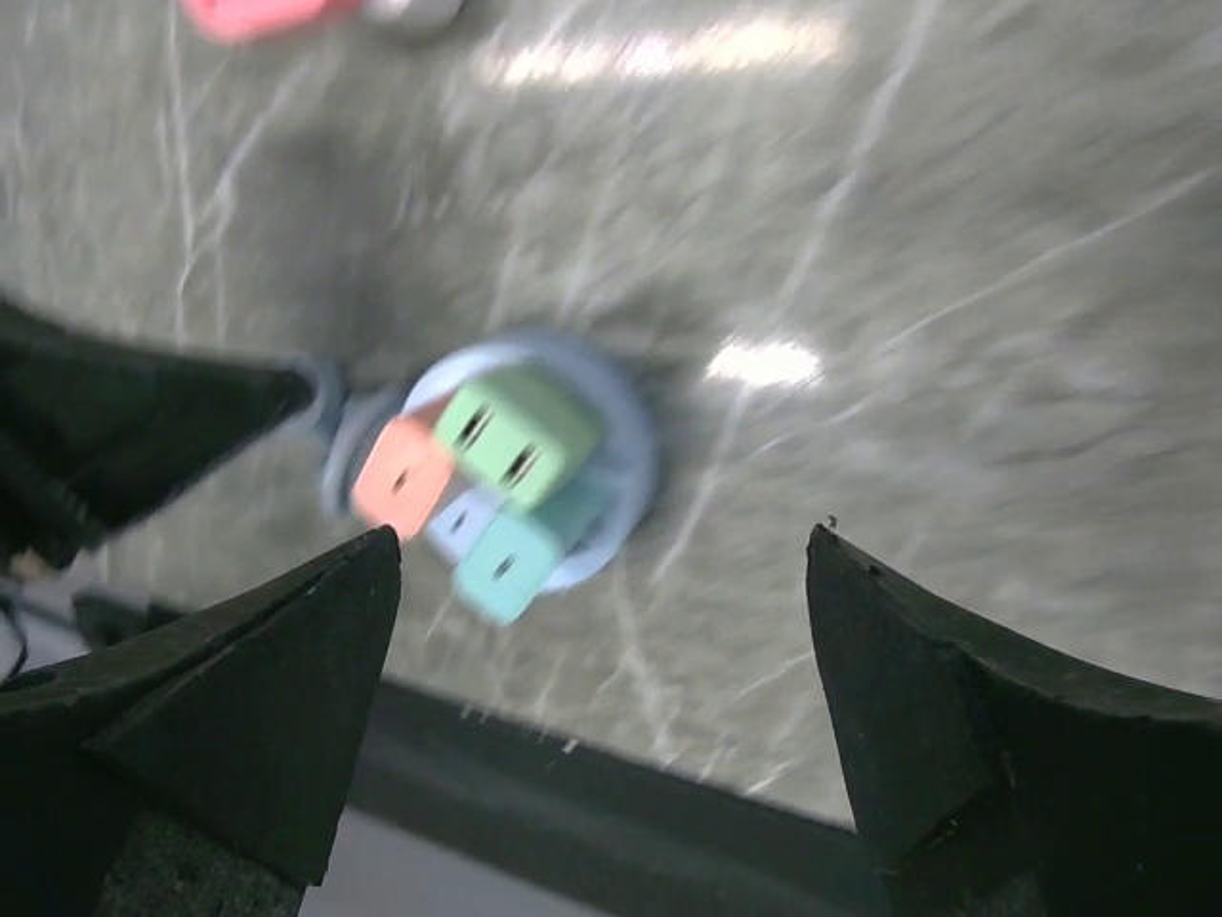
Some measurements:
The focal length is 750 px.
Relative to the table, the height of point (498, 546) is 7.2cm.
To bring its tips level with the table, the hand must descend 13.4cm.
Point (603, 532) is 3.1cm above the table.
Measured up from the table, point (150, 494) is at 11.3cm.
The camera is 25.0cm above the table.
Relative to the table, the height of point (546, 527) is 6.5cm.
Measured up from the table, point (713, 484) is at 0.0cm.
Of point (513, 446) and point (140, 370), point (140, 370) is higher.
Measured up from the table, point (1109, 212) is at 0.0cm.
